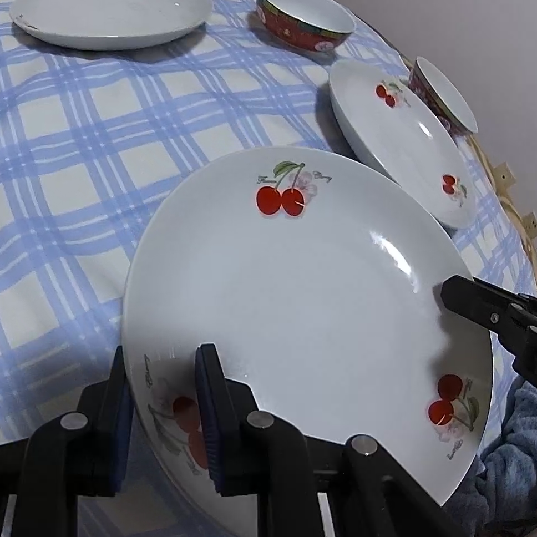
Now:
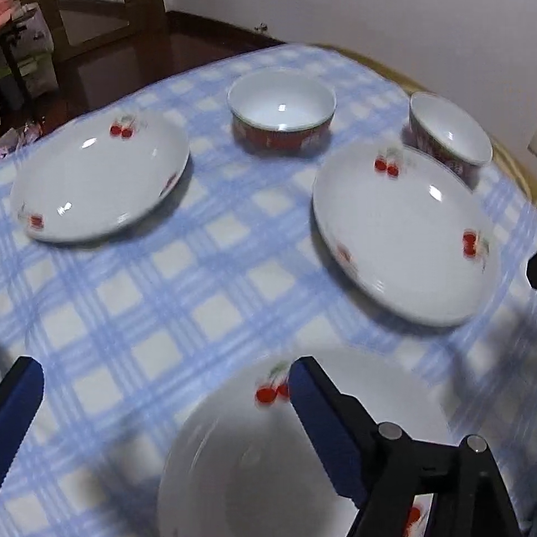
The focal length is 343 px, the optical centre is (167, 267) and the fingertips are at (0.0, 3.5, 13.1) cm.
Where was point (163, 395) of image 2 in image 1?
[148, 205]
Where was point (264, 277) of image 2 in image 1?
[272, 126]
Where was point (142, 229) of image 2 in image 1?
[148, 58]
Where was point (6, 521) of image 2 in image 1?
out of view
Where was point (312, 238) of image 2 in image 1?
[317, 116]
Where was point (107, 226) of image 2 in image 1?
[115, 41]
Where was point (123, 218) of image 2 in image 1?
[135, 38]
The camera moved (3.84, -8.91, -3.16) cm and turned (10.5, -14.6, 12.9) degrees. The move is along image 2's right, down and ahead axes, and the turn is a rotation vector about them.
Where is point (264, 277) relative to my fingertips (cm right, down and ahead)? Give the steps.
Match in image 1: (272, 126)
Lens distortion: too large to triangulate
Depth by eye ≈ 24.7 cm
Right of the camera ≈ 7.2 cm
Down from the camera ≈ 0.7 cm
From the fingertips = (right, down, depth) - fingertips = (7.2, 0.7, 24.7) - (0.0, 3.5, 13.1) = (7.2, -2.8, 11.6) cm
Between the fingers? no
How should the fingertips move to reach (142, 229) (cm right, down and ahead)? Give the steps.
Match in image 1: (148, 58)
Lens distortion: too large to triangulate
Depth by eye ≈ 29.4 cm
Right of the camera = (x - centre x) × depth / focal length = (142 - 167) × 29.4 / 343 = -2.1 cm
Down from the camera = (y - centre y) × depth / focal length = (229 - 267) × 29.4 / 343 = -3.3 cm
From the fingertips = (right, down, depth) - fingertips = (-2.1, -3.3, 29.4) - (0.0, 3.5, 13.1) = (-2.1, -6.8, 16.3) cm
Between the fingers? no
